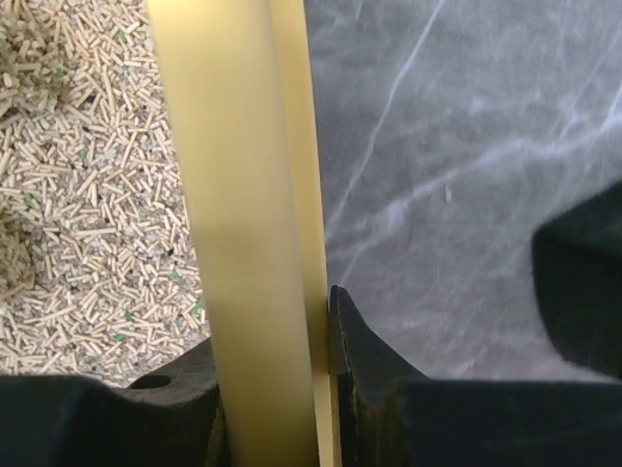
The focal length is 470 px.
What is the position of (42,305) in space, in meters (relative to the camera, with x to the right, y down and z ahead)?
(-0.104, 0.028, 0.182)

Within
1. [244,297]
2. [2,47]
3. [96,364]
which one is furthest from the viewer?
[96,364]

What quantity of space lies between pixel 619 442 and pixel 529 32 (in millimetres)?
238

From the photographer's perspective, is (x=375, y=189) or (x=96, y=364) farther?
(x=375, y=189)

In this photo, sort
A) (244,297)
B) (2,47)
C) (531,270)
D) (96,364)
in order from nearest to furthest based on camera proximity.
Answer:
(244,297) → (2,47) → (96,364) → (531,270)

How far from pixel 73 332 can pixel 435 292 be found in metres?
0.17

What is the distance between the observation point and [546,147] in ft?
0.80

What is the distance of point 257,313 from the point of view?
5.6 centimetres

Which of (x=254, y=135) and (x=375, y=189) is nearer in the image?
(x=254, y=135)

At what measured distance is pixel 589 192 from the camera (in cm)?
25.8

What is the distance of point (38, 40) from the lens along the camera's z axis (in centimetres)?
15.8

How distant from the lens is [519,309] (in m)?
0.27

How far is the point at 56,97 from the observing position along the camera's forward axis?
165mm

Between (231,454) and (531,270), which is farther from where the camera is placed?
(531,270)

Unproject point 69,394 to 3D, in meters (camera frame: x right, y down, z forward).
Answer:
(-0.017, 0.012, 0.034)

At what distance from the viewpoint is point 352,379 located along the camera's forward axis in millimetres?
77

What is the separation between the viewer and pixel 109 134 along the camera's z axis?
175 mm

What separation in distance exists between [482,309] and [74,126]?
0.22 meters

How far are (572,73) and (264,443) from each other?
247 mm

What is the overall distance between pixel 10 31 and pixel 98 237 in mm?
74

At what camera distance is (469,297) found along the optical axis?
0.830 ft

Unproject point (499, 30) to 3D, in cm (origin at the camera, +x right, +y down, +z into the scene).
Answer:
(8.9, -9.6, 21.9)

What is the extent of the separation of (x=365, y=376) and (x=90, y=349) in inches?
6.06
